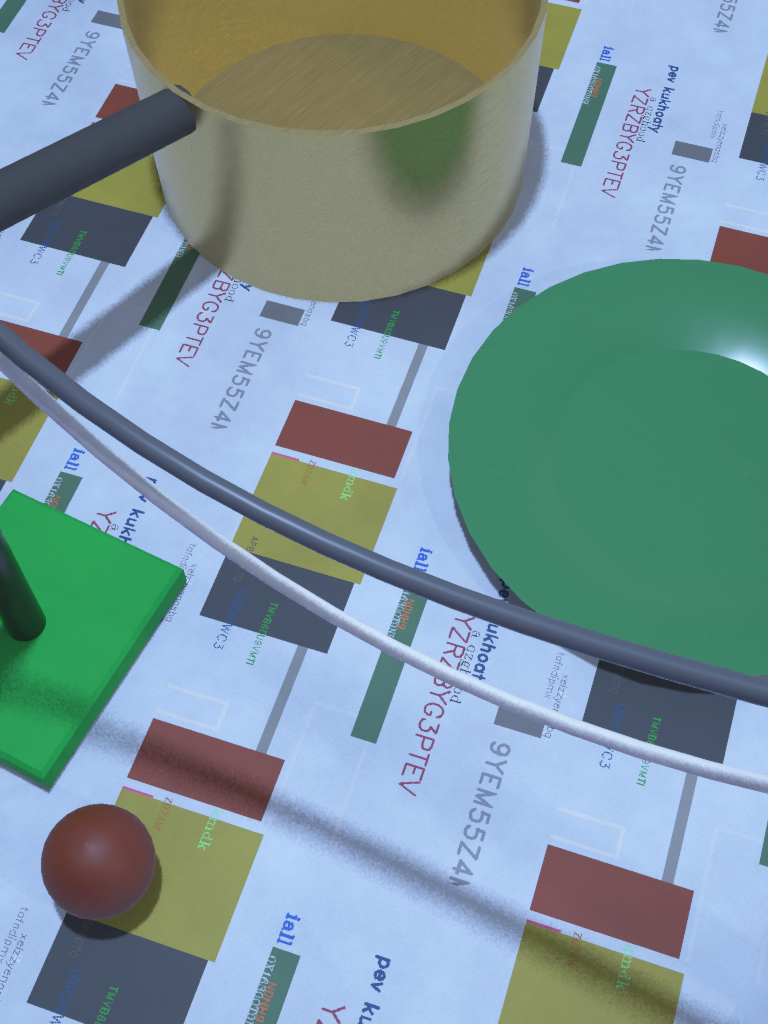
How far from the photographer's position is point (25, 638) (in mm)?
571

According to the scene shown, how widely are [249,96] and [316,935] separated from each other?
454mm

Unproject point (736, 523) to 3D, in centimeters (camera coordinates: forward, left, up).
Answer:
(61.0, -15.8, -0.5)

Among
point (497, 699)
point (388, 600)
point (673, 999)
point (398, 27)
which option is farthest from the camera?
point (398, 27)

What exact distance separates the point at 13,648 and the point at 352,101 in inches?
14.16

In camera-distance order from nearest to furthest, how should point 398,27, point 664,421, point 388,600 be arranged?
point 388,600 → point 664,421 → point 398,27

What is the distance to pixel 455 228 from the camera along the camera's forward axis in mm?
661

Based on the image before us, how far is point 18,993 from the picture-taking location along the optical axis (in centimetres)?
51.6

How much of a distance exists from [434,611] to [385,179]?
193mm

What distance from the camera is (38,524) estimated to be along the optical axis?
60.2 cm

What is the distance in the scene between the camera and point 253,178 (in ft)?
2.013

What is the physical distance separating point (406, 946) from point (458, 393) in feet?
0.819

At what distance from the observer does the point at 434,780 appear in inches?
21.89

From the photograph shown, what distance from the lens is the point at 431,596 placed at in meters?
0.358

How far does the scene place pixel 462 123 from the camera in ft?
1.970

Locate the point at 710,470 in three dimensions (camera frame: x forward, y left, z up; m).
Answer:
(0.625, -0.149, 0.019)

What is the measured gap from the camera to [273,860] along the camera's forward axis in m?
0.540

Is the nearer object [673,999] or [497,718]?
[673,999]

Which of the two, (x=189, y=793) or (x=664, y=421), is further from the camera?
(x=664, y=421)

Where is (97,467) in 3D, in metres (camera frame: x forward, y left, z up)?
(0.634, 0.133, 0.021)

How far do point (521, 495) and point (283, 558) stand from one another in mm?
110

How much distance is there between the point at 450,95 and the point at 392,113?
3.5cm
